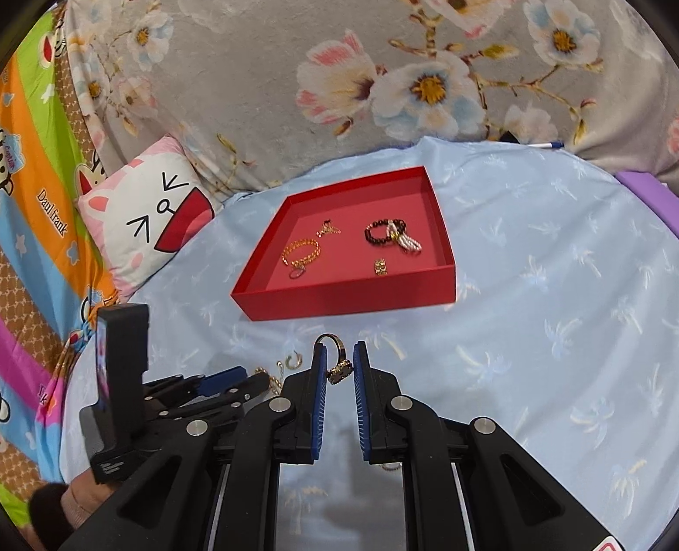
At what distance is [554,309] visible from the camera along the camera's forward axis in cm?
19.7

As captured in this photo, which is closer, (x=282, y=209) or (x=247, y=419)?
(x=247, y=419)

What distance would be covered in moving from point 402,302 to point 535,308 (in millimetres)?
135

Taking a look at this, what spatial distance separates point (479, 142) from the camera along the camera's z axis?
457 millimetres

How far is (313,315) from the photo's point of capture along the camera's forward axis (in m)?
0.29

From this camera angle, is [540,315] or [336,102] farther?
[336,102]

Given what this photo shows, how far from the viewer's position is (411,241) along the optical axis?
1.059 feet

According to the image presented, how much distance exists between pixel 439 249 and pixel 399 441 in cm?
27.6

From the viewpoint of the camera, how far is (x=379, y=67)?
0.38m

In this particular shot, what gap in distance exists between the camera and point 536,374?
6.43 inches

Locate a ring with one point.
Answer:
[336, 356]

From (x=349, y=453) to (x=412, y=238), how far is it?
0.857ft

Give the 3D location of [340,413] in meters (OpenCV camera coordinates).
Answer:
(0.001, 0.113, 0.201)

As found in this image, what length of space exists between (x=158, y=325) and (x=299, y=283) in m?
0.28

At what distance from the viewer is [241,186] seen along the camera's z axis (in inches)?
26.73

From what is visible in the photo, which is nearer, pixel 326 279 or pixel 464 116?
pixel 326 279

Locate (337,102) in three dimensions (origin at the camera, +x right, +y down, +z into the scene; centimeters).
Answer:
(-0.5, -34.6, 45.9)

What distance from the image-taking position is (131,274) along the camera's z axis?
51.4 cm
